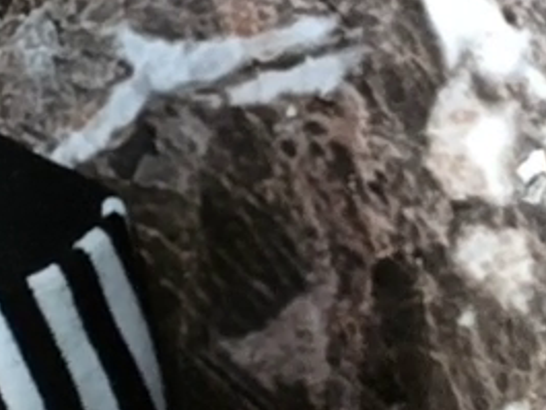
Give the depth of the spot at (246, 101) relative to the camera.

I'd say 88 millimetres.

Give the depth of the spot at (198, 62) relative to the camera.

I'd say 89 millimetres.

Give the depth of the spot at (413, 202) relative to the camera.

I'd say 83 millimetres.

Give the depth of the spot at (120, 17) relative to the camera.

I'd say 92 millimetres.

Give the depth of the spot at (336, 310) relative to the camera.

I'd say 87 millimetres.

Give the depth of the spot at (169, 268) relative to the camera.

I'd say 94 millimetres.

